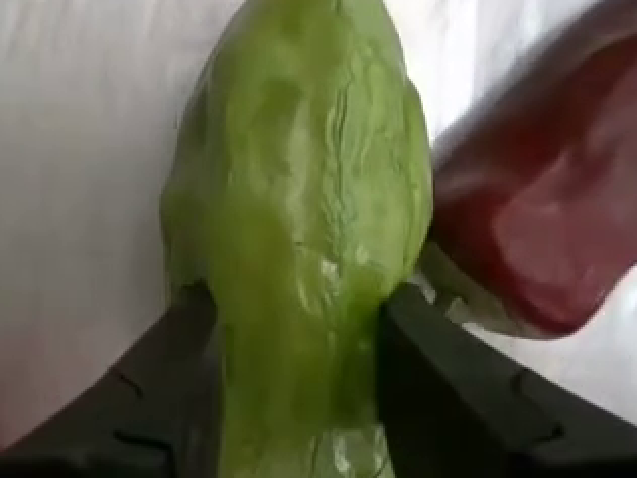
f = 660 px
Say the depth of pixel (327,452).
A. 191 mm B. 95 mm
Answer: B. 95 mm
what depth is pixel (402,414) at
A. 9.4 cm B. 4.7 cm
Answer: A. 9.4 cm
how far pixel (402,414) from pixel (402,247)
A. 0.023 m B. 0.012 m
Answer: A. 0.023 m
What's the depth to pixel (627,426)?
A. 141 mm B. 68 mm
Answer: B. 68 mm
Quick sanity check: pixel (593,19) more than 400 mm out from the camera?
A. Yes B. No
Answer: B. No
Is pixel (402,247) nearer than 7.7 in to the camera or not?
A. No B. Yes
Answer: B. Yes
